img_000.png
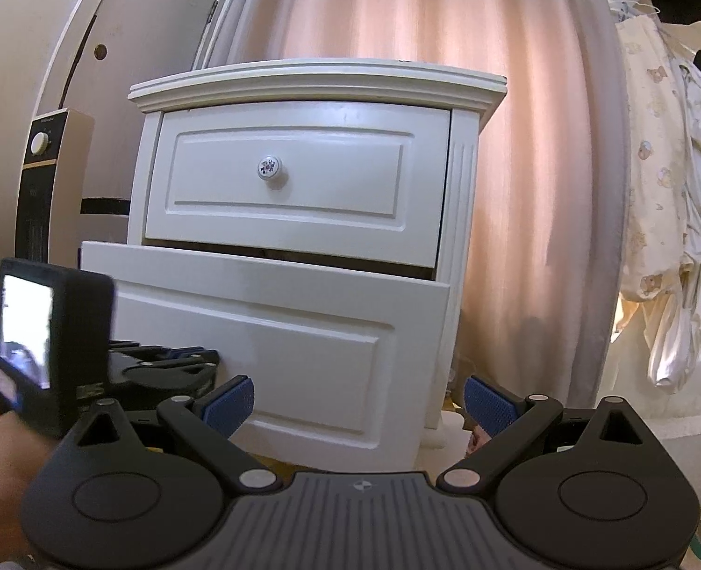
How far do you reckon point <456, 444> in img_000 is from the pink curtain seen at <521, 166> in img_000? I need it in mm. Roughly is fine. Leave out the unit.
720
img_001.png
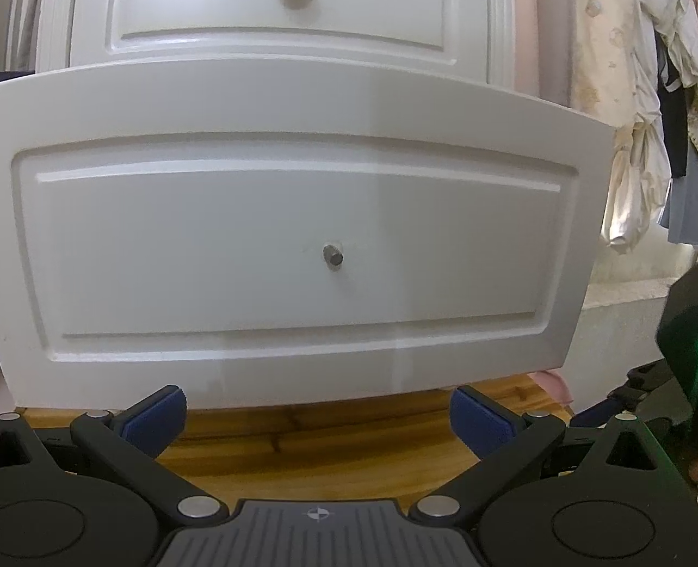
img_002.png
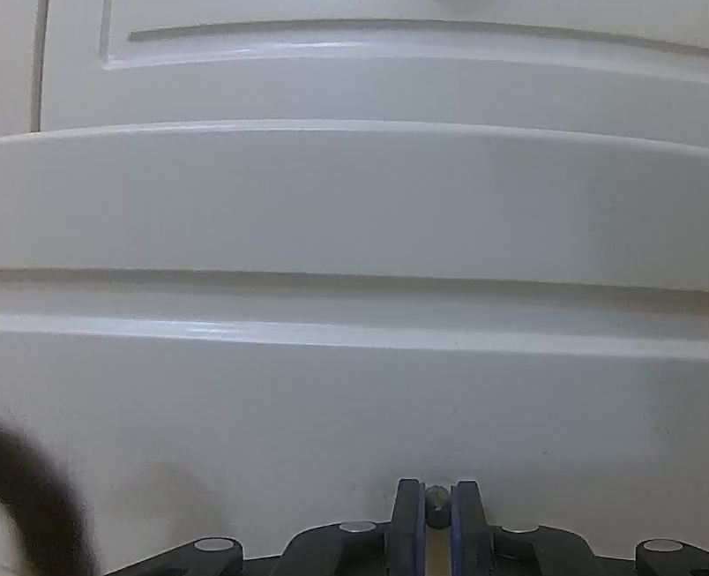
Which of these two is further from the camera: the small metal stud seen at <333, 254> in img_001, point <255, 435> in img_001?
point <255, 435> in img_001
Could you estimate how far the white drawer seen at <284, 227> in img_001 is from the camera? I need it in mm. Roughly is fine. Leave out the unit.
195
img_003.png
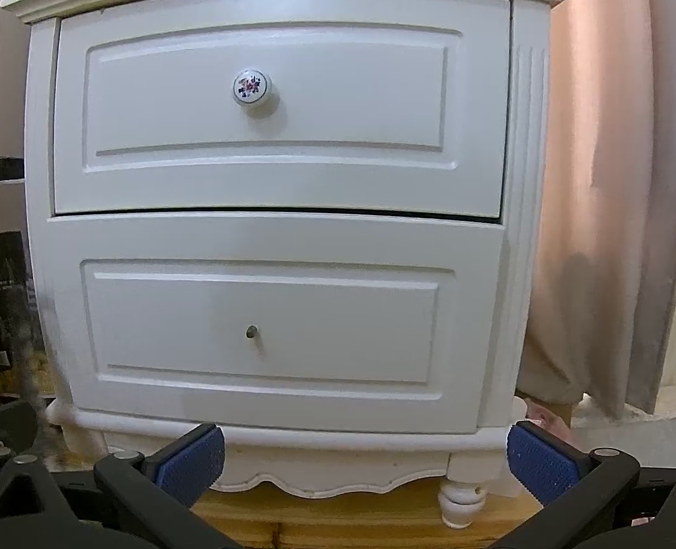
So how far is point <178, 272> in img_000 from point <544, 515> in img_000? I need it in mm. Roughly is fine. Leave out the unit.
264
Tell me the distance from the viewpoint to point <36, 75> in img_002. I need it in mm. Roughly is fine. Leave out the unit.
299
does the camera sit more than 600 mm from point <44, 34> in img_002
No
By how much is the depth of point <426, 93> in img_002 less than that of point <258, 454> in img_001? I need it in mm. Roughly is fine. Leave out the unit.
92
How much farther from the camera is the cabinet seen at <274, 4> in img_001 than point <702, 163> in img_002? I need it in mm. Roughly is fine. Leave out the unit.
154
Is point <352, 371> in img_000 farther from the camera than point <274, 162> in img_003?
No
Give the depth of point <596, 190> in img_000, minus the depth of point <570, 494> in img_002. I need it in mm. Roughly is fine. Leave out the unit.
568
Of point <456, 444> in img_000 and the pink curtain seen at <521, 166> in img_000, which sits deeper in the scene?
pink curtain seen at <521, 166> in img_000
